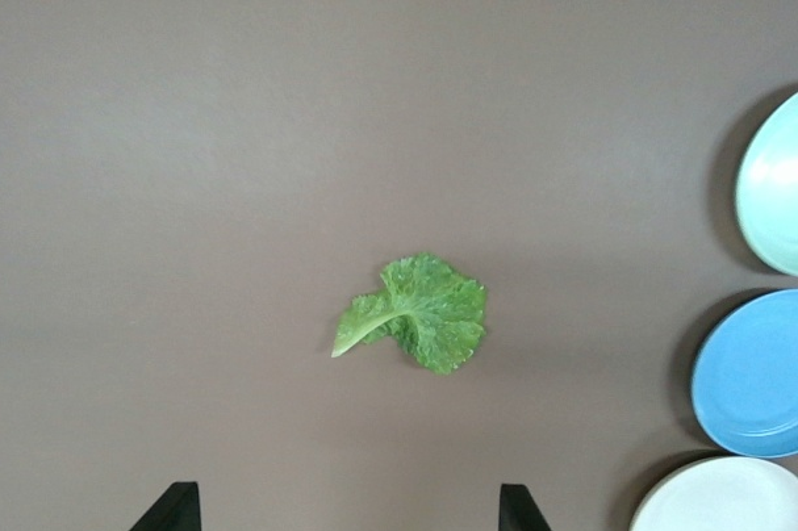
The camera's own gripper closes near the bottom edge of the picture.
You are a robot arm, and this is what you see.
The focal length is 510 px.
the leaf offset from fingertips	right 2 in, then up 2 in, then forward 15 in
